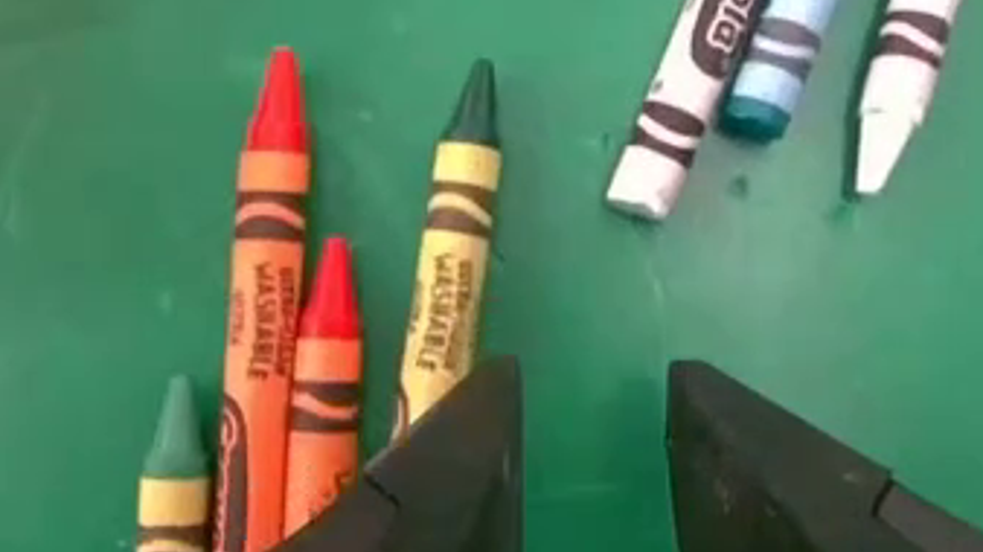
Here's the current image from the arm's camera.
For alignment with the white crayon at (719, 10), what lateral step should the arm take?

1.6 cm right.

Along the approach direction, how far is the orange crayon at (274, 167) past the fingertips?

Around 1.9 cm.

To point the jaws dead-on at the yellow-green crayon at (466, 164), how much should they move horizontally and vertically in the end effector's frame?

1.6 cm left and 2.3 cm up.

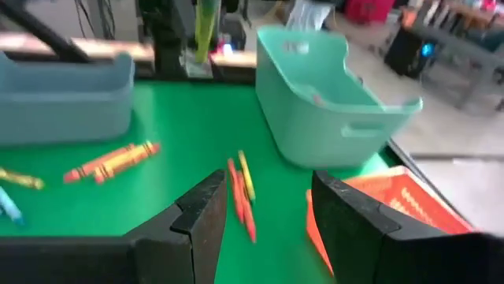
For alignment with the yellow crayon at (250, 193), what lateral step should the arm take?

1.1 cm left.

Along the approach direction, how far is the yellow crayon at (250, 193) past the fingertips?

Around 17.5 cm.

